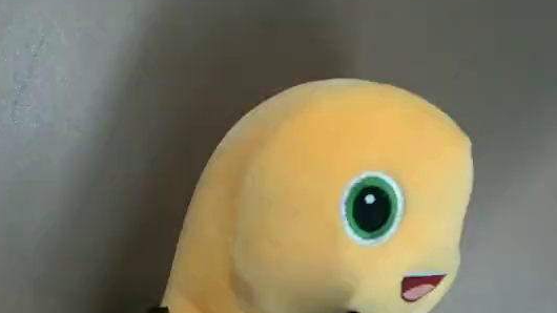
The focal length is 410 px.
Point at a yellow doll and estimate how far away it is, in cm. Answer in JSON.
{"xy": [328, 208], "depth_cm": 13.3}
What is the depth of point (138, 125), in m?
0.218
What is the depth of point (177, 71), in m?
0.210
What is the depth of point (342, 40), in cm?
21.5
